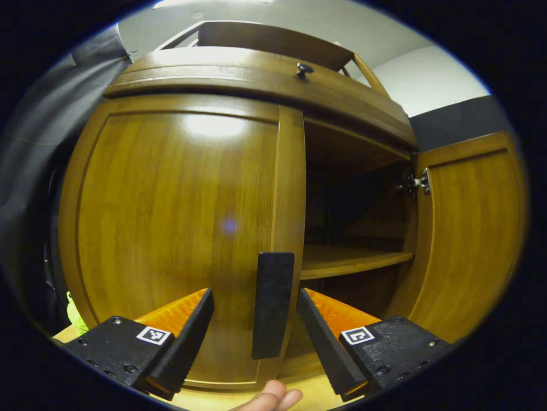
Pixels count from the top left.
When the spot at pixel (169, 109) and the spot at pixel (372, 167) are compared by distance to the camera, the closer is the spot at pixel (169, 109).
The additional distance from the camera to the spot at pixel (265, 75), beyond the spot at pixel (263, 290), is 4.7 centimetres.
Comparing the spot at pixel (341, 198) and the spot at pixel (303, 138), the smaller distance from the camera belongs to the spot at pixel (303, 138).
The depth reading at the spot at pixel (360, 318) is 8.4 centimetres.
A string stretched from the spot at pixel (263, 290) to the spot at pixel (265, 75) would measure 27.0 centimetres.
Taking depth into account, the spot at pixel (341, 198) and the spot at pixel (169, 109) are 52.3 centimetres apart.
